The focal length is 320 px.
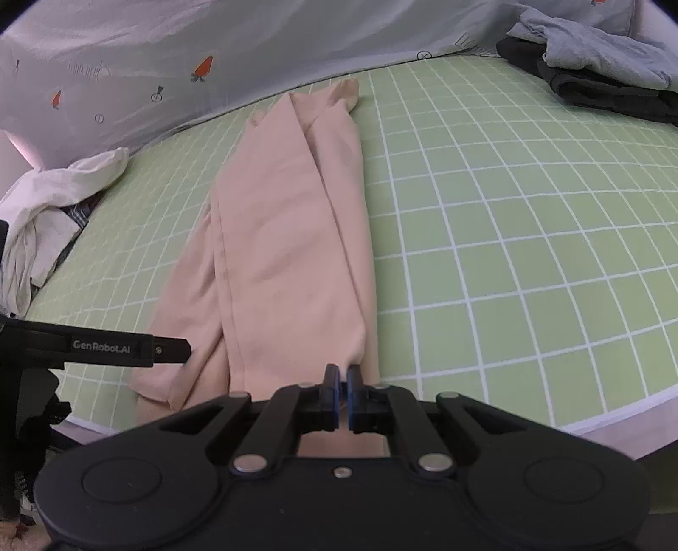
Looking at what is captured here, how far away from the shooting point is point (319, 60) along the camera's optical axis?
0.526 metres

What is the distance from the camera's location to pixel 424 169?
28.5cm

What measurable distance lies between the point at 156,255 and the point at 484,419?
37.4 centimetres

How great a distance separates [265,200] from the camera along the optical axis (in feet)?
0.905

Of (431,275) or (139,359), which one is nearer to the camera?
(139,359)

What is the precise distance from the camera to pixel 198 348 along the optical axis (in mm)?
213

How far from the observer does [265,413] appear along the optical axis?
0.074m

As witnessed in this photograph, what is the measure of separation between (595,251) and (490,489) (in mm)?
226

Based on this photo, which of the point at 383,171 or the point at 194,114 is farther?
the point at 194,114

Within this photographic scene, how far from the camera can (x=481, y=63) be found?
447mm

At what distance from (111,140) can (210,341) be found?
30.63 inches

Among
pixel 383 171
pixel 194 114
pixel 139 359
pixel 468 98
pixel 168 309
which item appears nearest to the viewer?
pixel 139 359

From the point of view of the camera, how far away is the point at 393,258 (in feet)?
0.753

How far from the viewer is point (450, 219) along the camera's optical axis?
0.238 metres

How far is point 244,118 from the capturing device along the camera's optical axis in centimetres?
52.4

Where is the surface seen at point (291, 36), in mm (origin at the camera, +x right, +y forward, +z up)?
(-94, 481, 467)

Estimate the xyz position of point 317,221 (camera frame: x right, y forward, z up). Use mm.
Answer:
(-16, 238, 41)

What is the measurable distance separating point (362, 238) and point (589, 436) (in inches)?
7.74

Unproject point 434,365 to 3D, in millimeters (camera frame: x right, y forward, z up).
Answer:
(56, 174, -53)

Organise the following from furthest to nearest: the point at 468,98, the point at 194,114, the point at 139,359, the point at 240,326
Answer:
the point at 194,114 > the point at 468,98 > the point at 240,326 > the point at 139,359

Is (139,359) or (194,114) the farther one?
(194,114)

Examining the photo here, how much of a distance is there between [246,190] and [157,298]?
0.143 meters

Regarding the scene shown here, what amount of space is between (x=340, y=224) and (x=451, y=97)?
0.979 ft
